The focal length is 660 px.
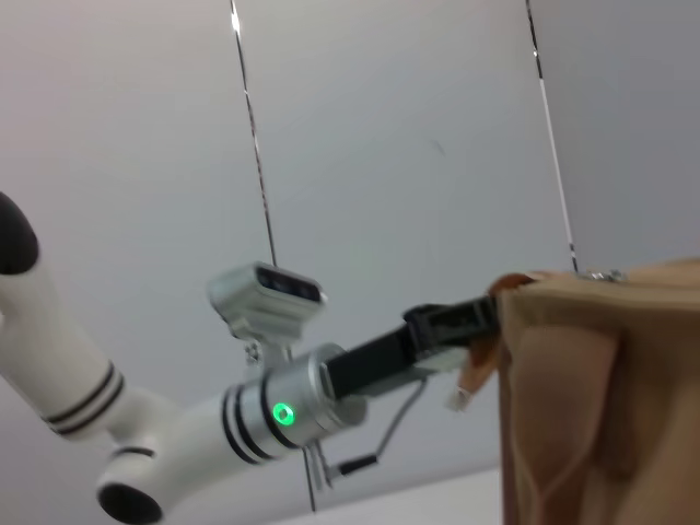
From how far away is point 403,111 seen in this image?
0.882 m

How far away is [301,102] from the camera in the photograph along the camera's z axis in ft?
2.803

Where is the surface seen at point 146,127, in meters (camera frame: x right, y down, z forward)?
(-0.259, -0.168, 0.818)

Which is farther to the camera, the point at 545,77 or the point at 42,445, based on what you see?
the point at 545,77

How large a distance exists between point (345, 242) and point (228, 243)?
0.149 m

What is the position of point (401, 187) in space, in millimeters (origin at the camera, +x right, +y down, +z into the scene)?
(59, -102, 878)

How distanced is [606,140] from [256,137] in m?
0.434

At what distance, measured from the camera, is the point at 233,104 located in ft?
2.752

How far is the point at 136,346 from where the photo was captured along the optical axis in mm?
802

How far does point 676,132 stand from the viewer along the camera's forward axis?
2.334 ft

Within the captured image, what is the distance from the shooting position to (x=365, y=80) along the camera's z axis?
873mm

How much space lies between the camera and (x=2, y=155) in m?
0.782

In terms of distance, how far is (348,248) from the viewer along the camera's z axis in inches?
33.84

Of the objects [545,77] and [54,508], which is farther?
[545,77]

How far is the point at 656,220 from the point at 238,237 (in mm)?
496

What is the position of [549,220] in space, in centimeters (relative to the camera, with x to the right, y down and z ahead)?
(26.4, -6.0, 91.3)

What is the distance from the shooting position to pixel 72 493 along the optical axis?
0.767 metres

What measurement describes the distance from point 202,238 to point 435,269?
30.5 centimetres

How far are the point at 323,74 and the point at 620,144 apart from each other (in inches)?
14.89

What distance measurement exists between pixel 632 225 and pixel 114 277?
626mm
